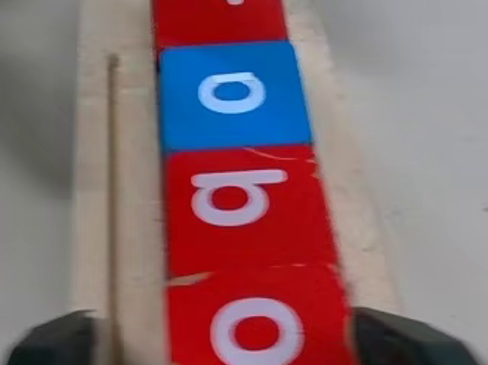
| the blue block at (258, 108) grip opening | 3.1 centimetres |
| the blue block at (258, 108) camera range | 12.4 centimetres |
